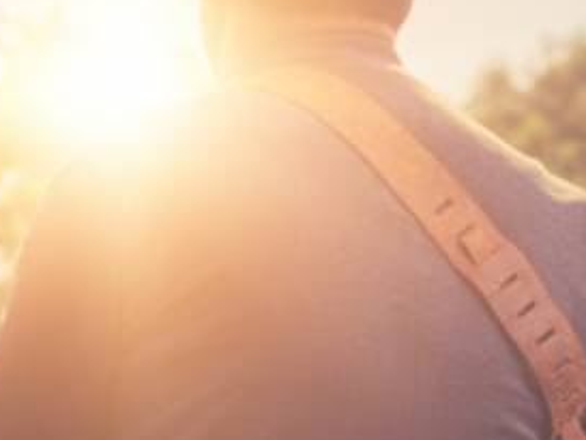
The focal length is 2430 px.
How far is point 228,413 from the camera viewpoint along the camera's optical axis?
77.9 inches

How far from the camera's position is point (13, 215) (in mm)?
29500

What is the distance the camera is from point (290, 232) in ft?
6.68

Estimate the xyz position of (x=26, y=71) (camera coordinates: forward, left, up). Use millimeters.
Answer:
(29883, 3243, 1808)

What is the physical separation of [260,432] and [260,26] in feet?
1.62

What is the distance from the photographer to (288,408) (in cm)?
197

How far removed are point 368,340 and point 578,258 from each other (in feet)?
1.04

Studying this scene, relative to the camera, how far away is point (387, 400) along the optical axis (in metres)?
2.00

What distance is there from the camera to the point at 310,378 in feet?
6.52

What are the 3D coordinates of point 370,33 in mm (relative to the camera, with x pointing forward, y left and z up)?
(2308, -73, 177)

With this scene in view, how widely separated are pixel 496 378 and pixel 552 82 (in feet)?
124

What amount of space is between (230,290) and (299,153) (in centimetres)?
16

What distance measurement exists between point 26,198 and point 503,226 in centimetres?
2755

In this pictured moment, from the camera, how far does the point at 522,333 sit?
6.98 feet

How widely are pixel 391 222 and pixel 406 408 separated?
0.57 ft

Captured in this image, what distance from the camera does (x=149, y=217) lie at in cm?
205

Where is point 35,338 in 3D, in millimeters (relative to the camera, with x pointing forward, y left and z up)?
(2055, 216, -99)

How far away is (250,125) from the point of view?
82.8 inches
